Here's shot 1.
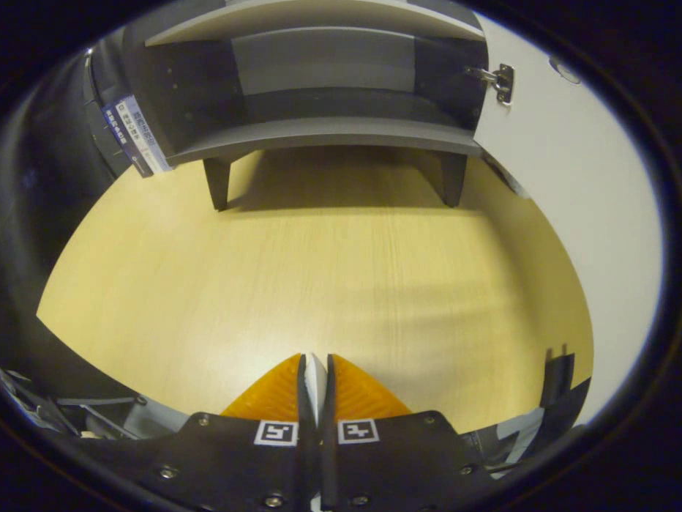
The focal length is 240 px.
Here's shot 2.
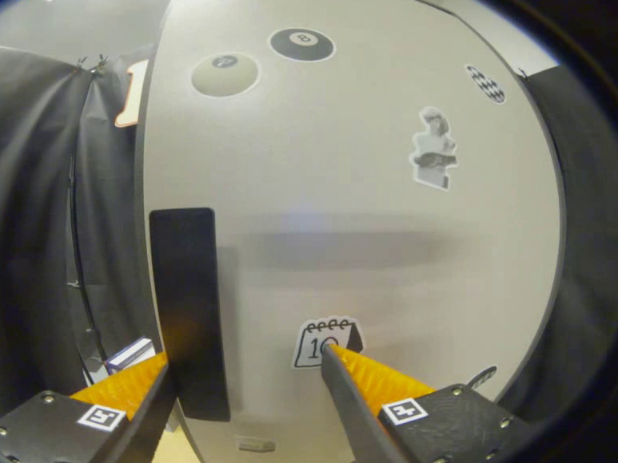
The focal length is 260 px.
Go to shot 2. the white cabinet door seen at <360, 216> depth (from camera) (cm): 13.3
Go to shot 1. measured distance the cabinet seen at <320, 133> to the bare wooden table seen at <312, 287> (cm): 16.6
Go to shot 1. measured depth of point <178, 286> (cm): 22.5
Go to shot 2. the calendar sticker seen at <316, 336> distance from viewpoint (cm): 13.1
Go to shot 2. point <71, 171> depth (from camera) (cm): 53.4
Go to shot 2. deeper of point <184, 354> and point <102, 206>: point <102, 206>
